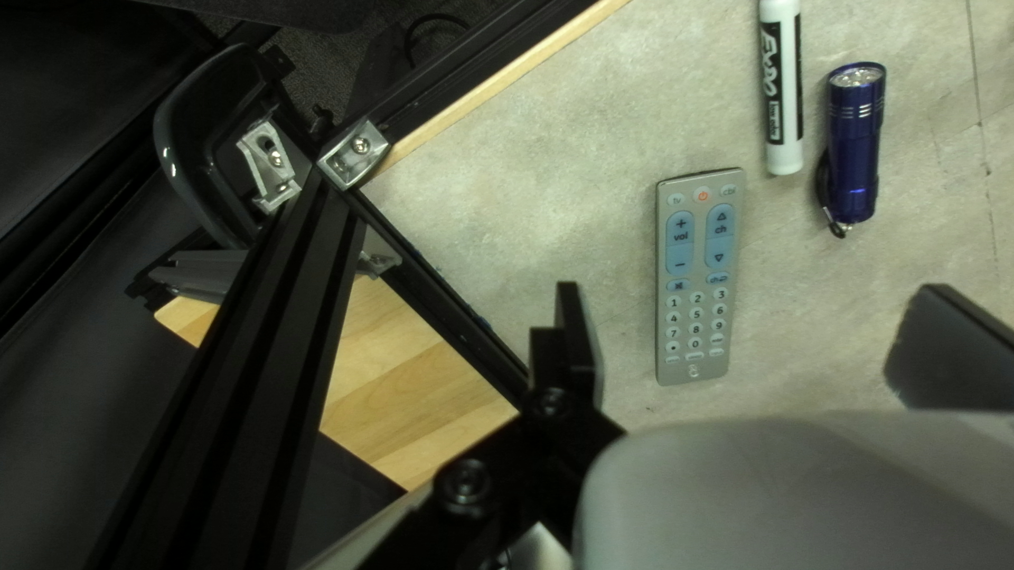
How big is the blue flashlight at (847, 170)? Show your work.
Actual size ~ 9.8 cm
Edge pixels: (843, 236), (856, 62)
Size in the image = sqrt((856 - 843)**2 + (236 - 62)**2) = 174 px
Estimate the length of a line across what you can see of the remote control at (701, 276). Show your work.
Actual size ~ 4.8 cm
Edge pixels: (657, 276), (736, 276)
Size in the image = 736 - 657 = 79 px
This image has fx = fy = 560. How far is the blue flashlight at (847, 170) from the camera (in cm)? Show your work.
Distance = focal length * actual size / size in the image = 560 * 9.8 / 174 = 31.5 cm
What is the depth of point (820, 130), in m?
0.312
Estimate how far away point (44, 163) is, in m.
0.647
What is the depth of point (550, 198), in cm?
32.0
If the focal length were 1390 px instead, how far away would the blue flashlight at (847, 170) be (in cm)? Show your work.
Distance = focal length * actual size / size in the image = 1390 * 9.8 / 174 = 78.3 cm
